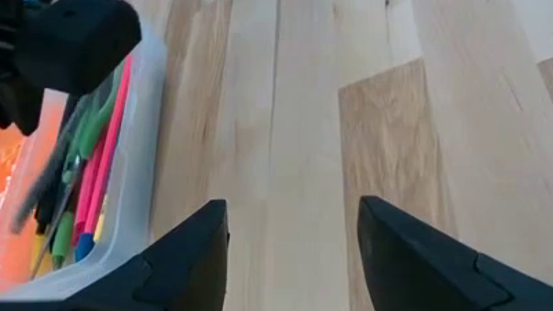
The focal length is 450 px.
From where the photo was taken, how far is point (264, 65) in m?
0.292

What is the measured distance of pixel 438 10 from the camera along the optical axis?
0.760ft

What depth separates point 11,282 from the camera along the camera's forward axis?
305 mm

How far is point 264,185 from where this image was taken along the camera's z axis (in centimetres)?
24.1

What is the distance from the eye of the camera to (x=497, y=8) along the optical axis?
212mm

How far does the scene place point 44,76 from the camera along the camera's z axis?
211 millimetres

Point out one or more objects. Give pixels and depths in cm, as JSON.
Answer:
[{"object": "box", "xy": [109, 236], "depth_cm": 24.8}]

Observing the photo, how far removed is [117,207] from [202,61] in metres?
0.136

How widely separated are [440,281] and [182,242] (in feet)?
0.142

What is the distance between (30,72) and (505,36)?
22.4 centimetres

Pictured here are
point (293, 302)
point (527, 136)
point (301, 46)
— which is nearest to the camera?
point (527, 136)

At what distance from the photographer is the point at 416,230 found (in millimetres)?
86

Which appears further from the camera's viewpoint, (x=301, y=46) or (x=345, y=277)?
(x=301, y=46)

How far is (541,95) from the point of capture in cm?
18.1

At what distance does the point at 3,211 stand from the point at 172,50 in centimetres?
18.5

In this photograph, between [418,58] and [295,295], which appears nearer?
[295,295]

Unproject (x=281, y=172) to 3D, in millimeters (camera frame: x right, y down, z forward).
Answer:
(2, 9, 239)

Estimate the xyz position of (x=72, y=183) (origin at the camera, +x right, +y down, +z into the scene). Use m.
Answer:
(-0.154, 0.021, 0.327)
